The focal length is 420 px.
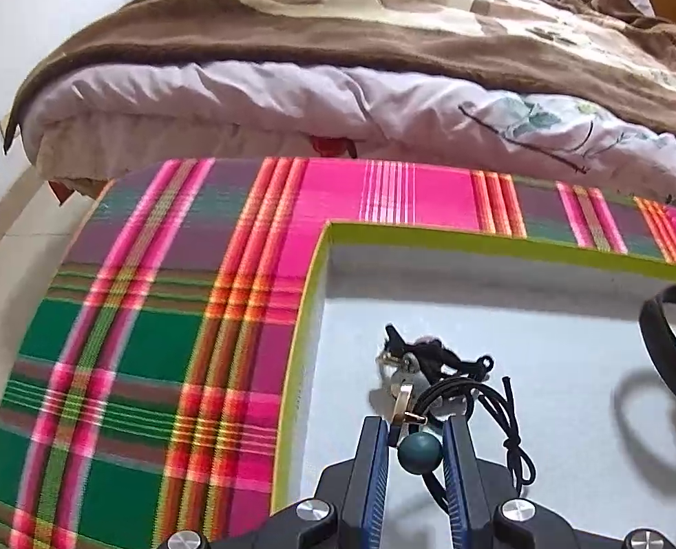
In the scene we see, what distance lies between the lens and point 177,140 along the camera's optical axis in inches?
21.40

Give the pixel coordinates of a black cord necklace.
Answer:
(495, 408)

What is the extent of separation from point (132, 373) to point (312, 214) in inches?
5.22

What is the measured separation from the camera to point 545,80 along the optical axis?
1.822 feet

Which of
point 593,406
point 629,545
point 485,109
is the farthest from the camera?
point 485,109

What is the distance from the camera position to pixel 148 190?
10.55 inches

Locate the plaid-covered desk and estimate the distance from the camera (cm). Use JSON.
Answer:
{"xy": [113, 360], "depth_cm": 18.1}

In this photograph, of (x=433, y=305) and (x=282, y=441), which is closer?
(x=282, y=441)

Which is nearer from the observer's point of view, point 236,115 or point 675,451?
point 675,451

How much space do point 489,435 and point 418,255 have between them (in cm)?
8.9

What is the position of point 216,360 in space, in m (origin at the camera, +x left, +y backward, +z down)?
(0.055, -0.182, 0.037)

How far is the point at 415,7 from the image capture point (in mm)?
807

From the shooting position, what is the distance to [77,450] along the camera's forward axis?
0.150 metres

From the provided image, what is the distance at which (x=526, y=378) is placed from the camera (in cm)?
17.2

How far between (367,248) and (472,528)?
149 millimetres

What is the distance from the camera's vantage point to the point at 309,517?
7.0 centimetres

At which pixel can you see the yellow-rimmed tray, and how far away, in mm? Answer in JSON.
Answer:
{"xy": [313, 285], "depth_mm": 176}

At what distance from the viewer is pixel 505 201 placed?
0.262 meters

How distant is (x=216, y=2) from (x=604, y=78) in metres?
0.764

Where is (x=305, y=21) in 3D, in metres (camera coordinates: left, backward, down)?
(0.078, -0.659, -0.450)
